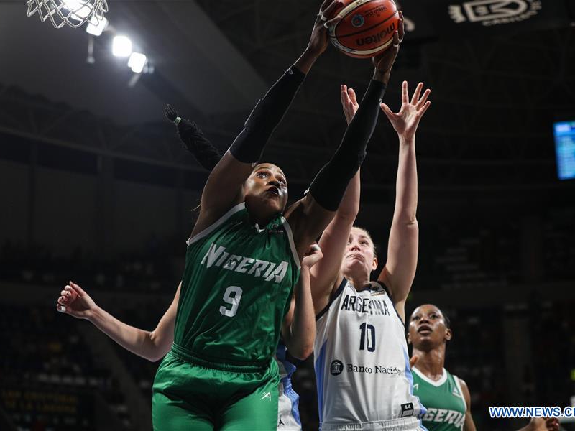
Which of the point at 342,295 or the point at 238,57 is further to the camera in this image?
the point at 238,57

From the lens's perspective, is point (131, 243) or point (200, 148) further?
point (131, 243)

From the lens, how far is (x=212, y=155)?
3541 millimetres

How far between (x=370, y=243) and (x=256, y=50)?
472 inches

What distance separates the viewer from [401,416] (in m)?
3.77

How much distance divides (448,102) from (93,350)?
35.1 ft

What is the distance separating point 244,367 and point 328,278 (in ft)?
3.68

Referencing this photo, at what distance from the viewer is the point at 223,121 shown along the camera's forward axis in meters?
19.3

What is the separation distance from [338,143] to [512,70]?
490 cm

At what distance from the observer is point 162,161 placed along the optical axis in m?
21.0

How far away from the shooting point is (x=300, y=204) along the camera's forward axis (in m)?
3.14

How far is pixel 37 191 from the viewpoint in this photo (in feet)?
63.8

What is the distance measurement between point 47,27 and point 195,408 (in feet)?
39.7

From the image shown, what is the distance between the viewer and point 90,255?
19.7 m

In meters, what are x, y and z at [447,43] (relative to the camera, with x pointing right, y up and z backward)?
(3.65, 3.93, -17.03)

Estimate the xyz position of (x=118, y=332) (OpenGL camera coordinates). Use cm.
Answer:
(-80, -56, -352)

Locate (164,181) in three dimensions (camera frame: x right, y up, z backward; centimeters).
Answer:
(-368, 102, -2212)

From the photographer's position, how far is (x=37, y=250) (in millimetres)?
18662

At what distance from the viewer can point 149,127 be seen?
19615 mm

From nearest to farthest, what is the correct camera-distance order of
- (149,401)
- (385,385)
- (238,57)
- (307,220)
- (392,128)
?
(307,220)
(385,385)
(238,57)
(149,401)
(392,128)

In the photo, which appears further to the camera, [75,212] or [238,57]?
[75,212]

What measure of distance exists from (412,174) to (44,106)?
15868 millimetres

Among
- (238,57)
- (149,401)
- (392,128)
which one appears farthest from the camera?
(392,128)
